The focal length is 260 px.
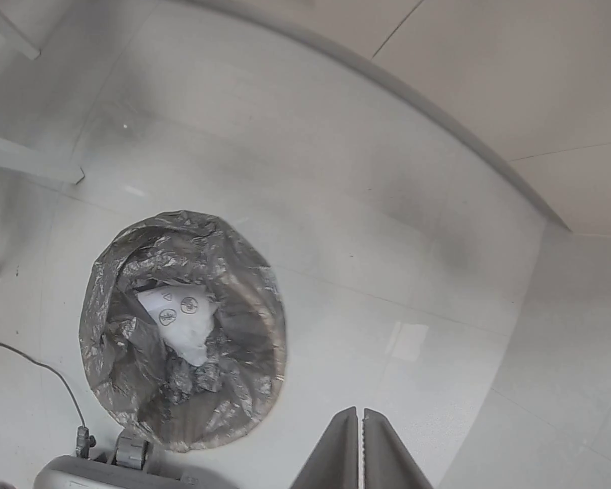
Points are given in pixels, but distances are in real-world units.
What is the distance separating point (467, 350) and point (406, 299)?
29.5cm

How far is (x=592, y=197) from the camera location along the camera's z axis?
37.7cm

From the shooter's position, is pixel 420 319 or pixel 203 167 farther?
pixel 420 319

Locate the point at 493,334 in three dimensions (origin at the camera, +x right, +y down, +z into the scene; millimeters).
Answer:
(580, 273, 648)

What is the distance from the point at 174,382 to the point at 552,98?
0.688 metres

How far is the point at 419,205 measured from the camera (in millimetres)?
576

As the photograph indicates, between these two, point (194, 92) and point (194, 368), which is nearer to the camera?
point (194, 368)

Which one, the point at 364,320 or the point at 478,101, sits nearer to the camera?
the point at 478,101

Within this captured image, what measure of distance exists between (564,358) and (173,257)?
0.927 meters

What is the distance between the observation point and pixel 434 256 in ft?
1.936

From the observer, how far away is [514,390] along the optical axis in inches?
22.69

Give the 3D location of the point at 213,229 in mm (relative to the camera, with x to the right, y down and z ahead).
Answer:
(-96, -17, 271)

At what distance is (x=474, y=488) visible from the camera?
51.9 centimetres

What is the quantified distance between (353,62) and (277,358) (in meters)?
0.591

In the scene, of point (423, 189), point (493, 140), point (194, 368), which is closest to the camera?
point (194, 368)

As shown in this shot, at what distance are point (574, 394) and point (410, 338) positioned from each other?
1.684 feet

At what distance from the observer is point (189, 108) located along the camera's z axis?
0.474 m

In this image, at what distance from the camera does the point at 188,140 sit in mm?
478

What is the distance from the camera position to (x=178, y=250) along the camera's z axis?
0.827 ft

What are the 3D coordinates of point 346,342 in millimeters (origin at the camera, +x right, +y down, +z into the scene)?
(87, 218, 554)

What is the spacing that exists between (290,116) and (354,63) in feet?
0.634

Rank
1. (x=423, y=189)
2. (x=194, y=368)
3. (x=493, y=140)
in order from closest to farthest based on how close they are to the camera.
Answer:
(x=194, y=368)
(x=493, y=140)
(x=423, y=189)

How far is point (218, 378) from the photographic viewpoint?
0.314 meters
